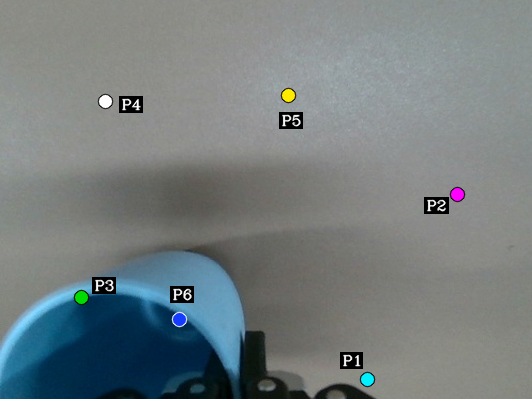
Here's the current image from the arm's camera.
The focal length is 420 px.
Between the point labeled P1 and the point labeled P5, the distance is 15.7 centimetres.
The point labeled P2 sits 20.6 centimetres from the camera.
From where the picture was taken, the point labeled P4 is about 20.8 centimetres away.
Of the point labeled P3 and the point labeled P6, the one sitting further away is the point labeled P6.
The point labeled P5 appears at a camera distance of 20.3 centimetres.
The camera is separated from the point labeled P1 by 22.4 centimetres.
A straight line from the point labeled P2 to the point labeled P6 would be 15.6 centimetres long.
